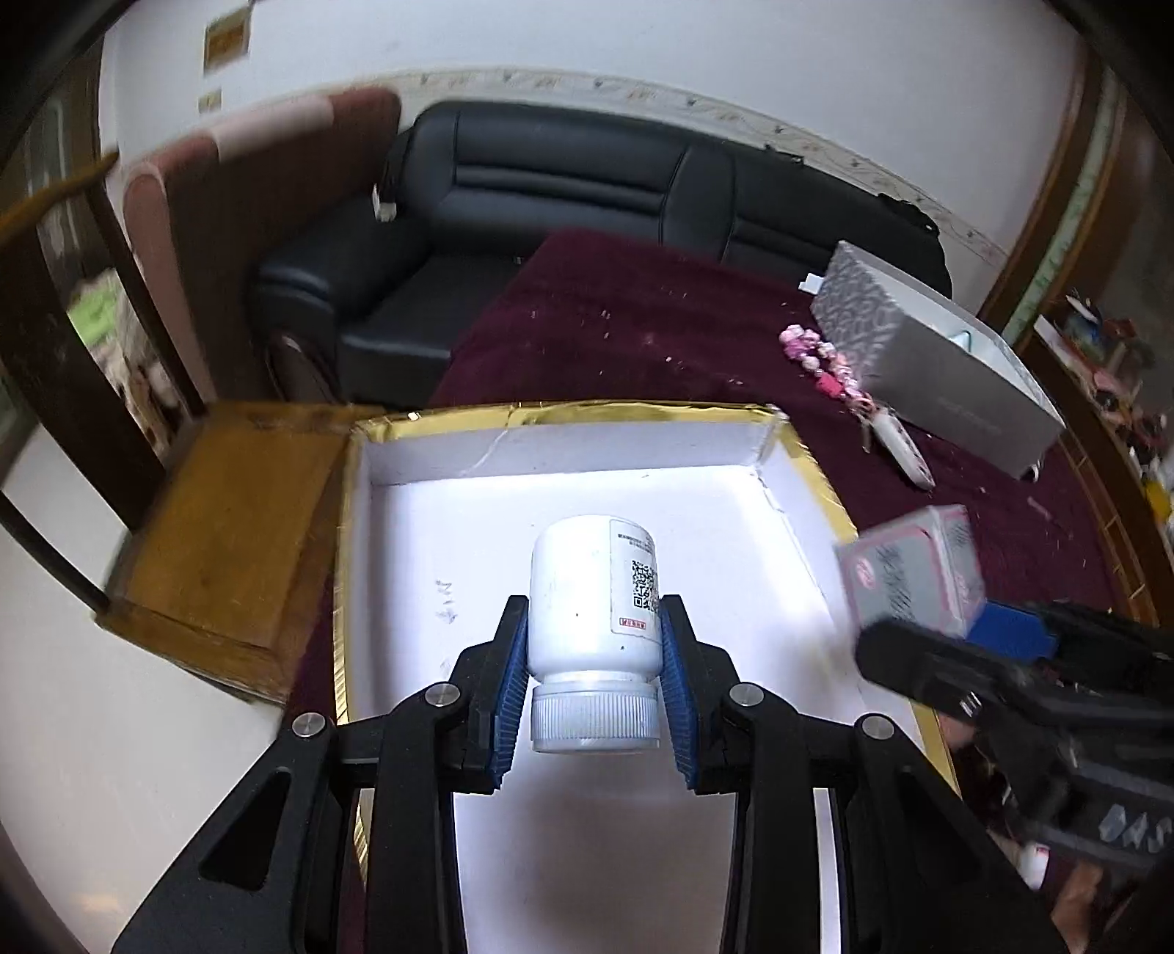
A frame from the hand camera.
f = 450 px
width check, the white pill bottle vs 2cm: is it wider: Yes.
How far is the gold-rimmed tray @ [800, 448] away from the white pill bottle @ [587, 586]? 18.4cm.
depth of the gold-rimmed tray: 23.2cm.
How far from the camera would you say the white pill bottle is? 9.9cm.
